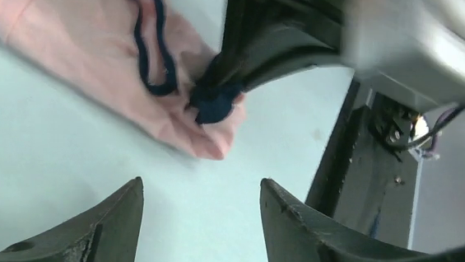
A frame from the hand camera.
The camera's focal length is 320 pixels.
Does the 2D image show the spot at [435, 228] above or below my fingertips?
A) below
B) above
A

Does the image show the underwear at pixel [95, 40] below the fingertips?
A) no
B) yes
A

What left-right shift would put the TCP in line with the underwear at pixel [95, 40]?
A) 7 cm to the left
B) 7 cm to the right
A

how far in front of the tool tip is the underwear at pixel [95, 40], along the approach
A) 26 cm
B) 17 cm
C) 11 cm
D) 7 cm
C

